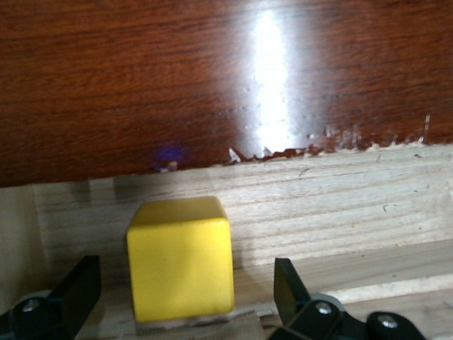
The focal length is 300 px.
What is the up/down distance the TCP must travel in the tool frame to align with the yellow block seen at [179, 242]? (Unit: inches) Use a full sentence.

The end-effector-frame vertical offset from the gripper line to the yellow block seen at [179, 242] comes out to 0.8 inches up.

